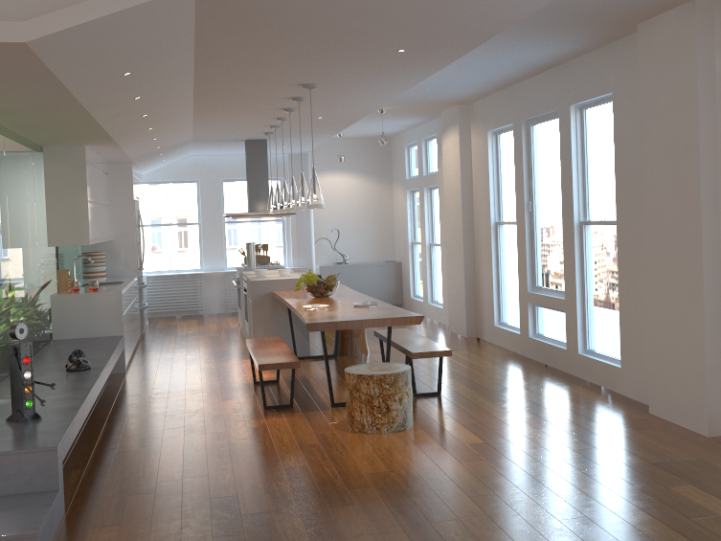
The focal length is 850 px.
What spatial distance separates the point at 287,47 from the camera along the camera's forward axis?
17.2 feet

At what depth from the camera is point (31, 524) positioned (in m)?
3.82

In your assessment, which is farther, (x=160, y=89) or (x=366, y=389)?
(x=160, y=89)

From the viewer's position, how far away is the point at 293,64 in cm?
584

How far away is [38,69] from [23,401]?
1.86 meters

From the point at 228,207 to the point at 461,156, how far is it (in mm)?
5237

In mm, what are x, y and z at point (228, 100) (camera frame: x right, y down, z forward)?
(-1159, -1497, 7426)

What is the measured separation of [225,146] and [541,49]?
6259 mm

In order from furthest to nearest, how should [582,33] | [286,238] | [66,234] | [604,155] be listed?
1. [286,238]
2. [66,234]
3. [604,155]
4. [582,33]

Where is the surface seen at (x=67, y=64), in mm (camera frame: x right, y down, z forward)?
(-1509, -1061, 4368)

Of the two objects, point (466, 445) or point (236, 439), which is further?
point (236, 439)

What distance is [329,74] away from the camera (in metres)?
6.28

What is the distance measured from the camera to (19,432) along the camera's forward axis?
4623mm

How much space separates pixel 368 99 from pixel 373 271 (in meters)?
5.76

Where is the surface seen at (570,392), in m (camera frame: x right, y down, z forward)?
(1.66, 0.96, 6.74)

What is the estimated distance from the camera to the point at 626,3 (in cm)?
517

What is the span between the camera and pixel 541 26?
18.8 feet

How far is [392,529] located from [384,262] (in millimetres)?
9372

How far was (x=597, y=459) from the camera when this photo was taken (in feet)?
16.2

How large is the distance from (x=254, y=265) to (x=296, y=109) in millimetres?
3120

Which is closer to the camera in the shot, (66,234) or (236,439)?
(236,439)

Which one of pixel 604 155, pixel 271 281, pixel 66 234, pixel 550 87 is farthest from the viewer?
pixel 271 281

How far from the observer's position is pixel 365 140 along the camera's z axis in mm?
13512
